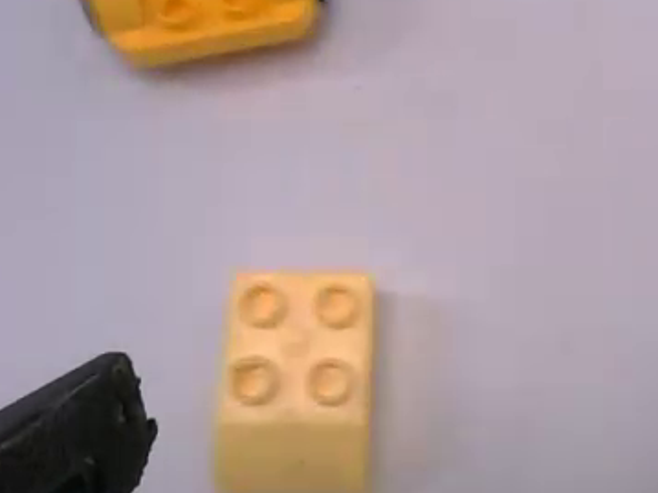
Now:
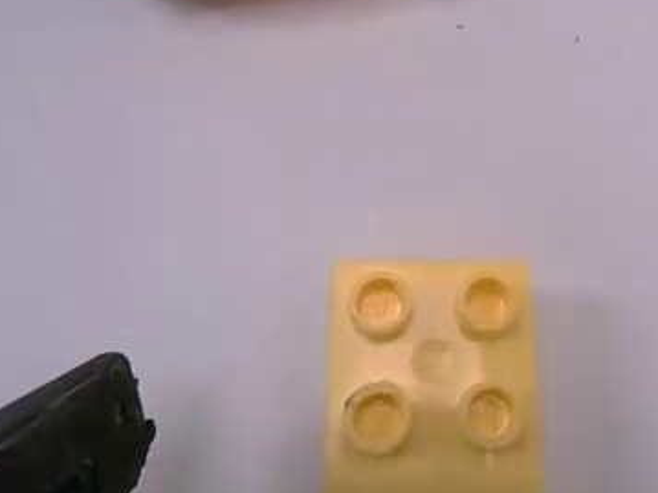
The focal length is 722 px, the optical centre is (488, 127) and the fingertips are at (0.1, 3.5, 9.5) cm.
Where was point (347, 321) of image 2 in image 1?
[236, 315]
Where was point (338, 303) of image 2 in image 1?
[231, 302]
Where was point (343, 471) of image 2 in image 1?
[228, 415]
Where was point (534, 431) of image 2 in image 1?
[360, 392]
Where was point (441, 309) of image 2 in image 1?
[303, 307]
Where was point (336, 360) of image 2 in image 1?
[228, 341]
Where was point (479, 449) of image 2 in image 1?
[318, 402]
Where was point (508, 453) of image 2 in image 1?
[338, 405]
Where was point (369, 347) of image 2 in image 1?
[251, 332]
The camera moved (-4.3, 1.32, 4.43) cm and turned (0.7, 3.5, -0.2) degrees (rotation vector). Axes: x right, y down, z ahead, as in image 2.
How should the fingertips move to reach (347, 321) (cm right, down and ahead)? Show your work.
Match in image 1: (236, 315)
Lens distortion: small
Without the rotation = (236, 315) rotated by (-0.7, -3.5, 0.2) degrees = (184, 328)
Parallax in x = 184 - 347 = -163 px
Pixels from centre = 184 - 488 = -304 px
Depth = (focal length * move right - pixels from centre * move ahead) / parallax = (722 * (-4.3) - (-304) * 4.43) / (-163) = (-3104.6 - (-1346.72)) / (-163) = -1757.88 / (-163) = 10.8 cm
Right of the camera = (x - centre x) * depth / focal length = (347 - 488) * 10.8 / 722 = -2.1 cm
Down from the camera = (y - centre y) * depth / focal length = (321 - 127) * 10.8 / 722 = 2.9 cm
Offset = (right, down, depth) - fingertips = (-2.1, 2.9, 10.8) - (0.1, 3.5, 9.5) = (-2.2, -0.6, 1.3) cm
Between the fingers? maybe
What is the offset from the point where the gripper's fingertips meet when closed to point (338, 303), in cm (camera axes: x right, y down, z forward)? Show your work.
Match in image 1: (231, 302)
Lens distortion: small
Without the rotation = (231, 302) rotated by (-0.7, -3.5, 0.2) degrees = (179, 315)
Parallax in x = 179 - 338 = -159 px
Pixels from centre = 179 - 488 = -309 px
Depth = (focal length * move right - pixels from centre * move ahead) / parallax = (722 * (-4.3) - (-309) * 4.43) / (-159) = (-3104.6 - (-1368.87)) / (-159) = -1735.73 / (-159) = 10.9 cm
Right of the camera = (x - centre x) * depth / focal length = (338 - 488) * 10.9 / 722 = -2.3 cm
Down from the camera = (y - centre y) * depth / focal length = (303 - 127) * 10.9 / 722 = 2.7 cm
Offset = (right, down, depth) - fingertips = (-2.3, 2.7, 10.9) - (0.1, 3.5, 9.5) = (-2.4, -0.8, 1.4) cm
Between the fingers? no
